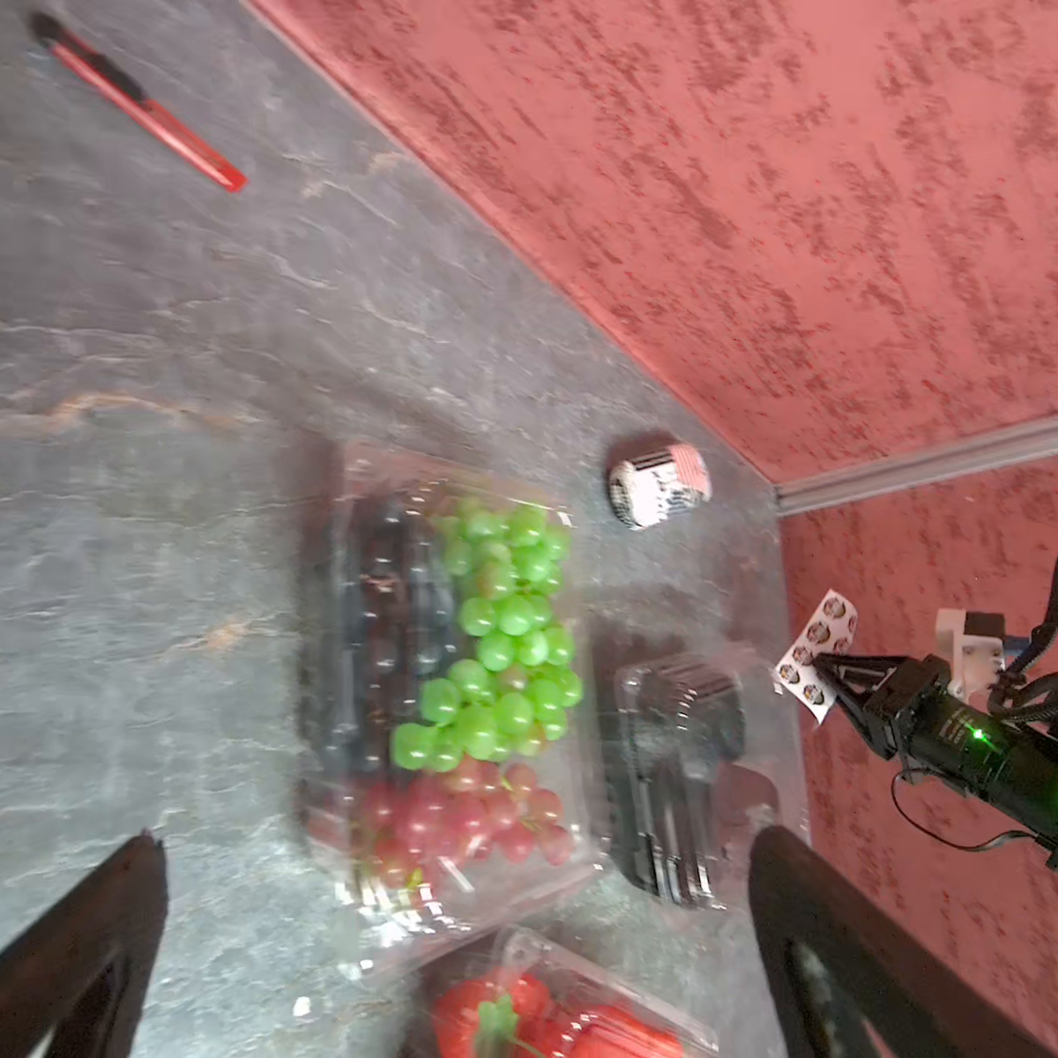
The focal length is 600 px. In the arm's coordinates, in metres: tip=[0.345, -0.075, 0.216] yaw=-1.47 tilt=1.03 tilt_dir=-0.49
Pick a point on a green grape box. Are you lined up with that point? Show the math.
Green grape box: at (443, 677)
Spot straight below the gripper: (108, 790)
Error right in the picture ~ 0.115 m
Error up in the picture ~ 0.043 m
Picture right, in the arm's axes = (cos(yaw), sin(yaw)) = (cos(-1.47), sin(-1.47)) = (0.101, -0.995)
Picture up, in the arm's axes = (-sin(yaw), cos(yaw)) = (0.995, 0.101)
Move = error right * picture right + error up * picture up = 0.115 * (0.101, -0.995) + 0.043 * (0.995, 0.101) = (0.054, -0.110) m
Goal = tip + move = (0.345, -0.075) + (0.054, -0.110) = (0.399, -0.185) m
Length of the move = sqrt(0.054**2 + (-0.110)**2) = 0.123 m
Lined up (within 0.02 m)? 0.123 >= 0.02, so no
